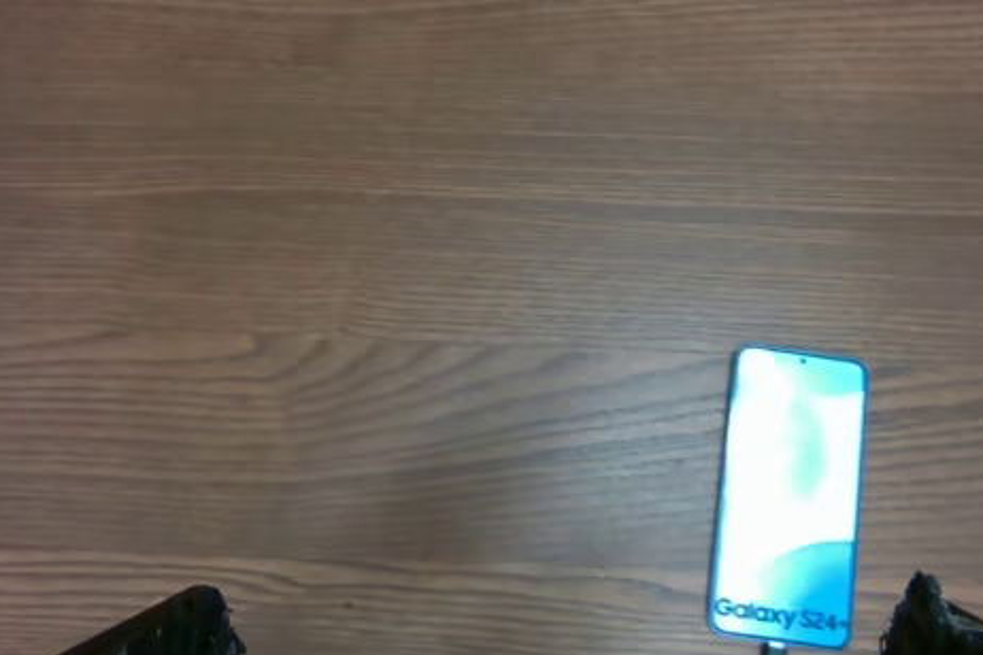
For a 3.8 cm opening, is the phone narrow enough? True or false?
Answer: False
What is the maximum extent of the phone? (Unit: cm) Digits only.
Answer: 15.8
